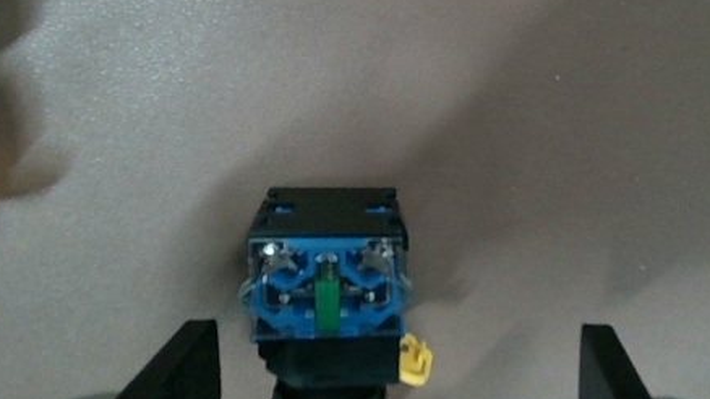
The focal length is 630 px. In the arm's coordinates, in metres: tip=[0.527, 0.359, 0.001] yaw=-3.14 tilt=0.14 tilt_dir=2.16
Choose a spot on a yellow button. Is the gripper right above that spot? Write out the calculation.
Yellow button: pixel (325, 344)
Going straight down, the gripper lands at: (406, 339)
Offset right in the picture ≈ -0.018 m
Offset up in the picture ≈ 0.014 m
Picture right, in the arm's axes = (cos(yaw), sin(yaw)) = (cos(-3.14), sin(-3.14)) = (-1.000, -0.002)
Picture up, in the arm's axes = (-sin(yaw), cos(yaw)) = (0.002, -1.000)
Move = offset right · picture right + offset up · picture up = -0.018 · (-1.000, -0.002) + 0.014 · (0.002, -1.000) = (0.018, -0.014) m
Target = tip + move = (0.527, 0.359) + (0.018, -0.014) = (0.545, 0.345) m
Length of the move = √(0.018² + (-0.014)²) = 0.023 m
Lined up (within 0.02 m)? 0.023 ≥ 0.02, so no
